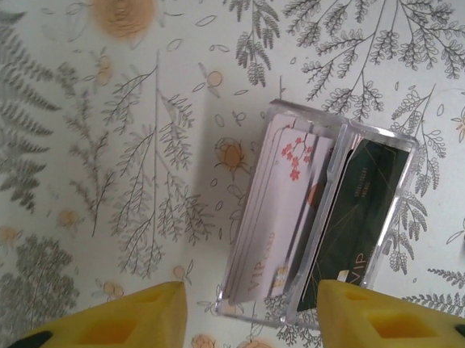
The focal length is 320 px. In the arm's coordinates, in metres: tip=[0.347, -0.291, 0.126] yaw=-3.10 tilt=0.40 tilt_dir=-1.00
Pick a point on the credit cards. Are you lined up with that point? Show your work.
Credit cards: pixel (280, 220)
Going straight down, the gripper lands at: (275, 239)
Offset right in the picture ≈ 0.001 m
Offset up in the picture ≈ 0.010 m
Picture right, in the arm's axes = (cos(yaw), sin(yaw)) = (cos(-3.10), sin(-3.10)) = (-0.999, -0.042)
Picture up, in the arm's axes = (-sin(yaw), cos(yaw)) = (0.042, -0.999)
Move = offset right × picture right + offset up × picture up = 0.001 × (-0.999, -0.042) + 0.010 × (0.042, -0.999) = (-0.001, -0.010) m
Target = tip + move = (0.347, -0.291) + (-0.001, -0.010) = (0.346, -0.301) m
Length of the move = √((-0.001)² + (-0.010)²) = 0.010 m
Lined up (within 0.02 m)? 0.010 < 0.02, so yes
